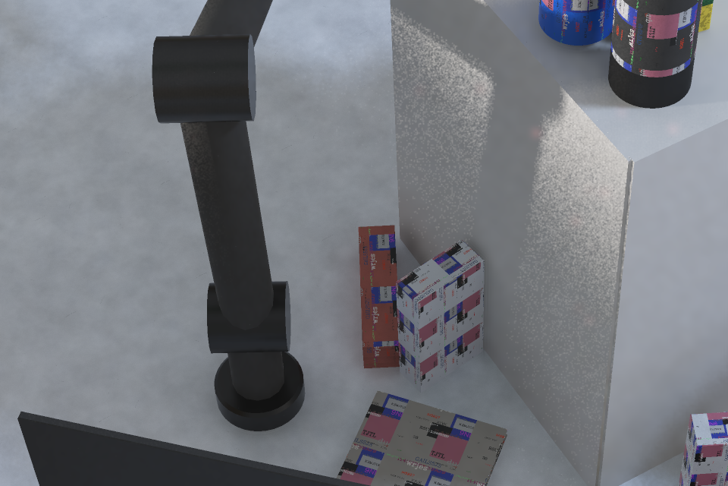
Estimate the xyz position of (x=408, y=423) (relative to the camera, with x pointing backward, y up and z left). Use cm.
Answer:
(-211.6, -20.7, -5.1)

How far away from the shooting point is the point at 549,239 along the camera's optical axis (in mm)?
1871

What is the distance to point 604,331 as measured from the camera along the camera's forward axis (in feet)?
6.036

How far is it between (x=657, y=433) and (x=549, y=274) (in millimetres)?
246

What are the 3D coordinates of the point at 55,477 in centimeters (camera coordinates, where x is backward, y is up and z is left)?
(-165.8, -21.0, 27.7)

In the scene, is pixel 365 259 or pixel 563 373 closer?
pixel 563 373

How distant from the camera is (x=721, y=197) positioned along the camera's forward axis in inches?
68.83

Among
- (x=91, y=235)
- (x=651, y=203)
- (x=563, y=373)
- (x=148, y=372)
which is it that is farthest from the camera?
(x=91, y=235)

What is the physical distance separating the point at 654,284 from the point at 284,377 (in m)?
0.518

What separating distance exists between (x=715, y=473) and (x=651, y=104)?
17.60 inches

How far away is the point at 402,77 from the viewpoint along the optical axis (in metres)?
2.063

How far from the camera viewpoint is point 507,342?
6.915ft

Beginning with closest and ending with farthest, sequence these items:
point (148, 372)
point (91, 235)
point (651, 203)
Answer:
point (651, 203) → point (148, 372) → point (91, 235)

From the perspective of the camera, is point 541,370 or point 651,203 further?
point 541,370

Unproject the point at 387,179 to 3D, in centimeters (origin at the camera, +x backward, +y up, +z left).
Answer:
(-237.1, 8.1, -3.1)

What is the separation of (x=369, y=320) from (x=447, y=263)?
161 mm

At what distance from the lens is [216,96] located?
5.403 ft

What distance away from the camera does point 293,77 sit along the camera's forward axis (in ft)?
8.189

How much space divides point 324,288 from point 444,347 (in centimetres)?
20.8

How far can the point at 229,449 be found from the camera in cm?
211.6

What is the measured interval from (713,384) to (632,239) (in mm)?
357

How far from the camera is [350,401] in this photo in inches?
84.74
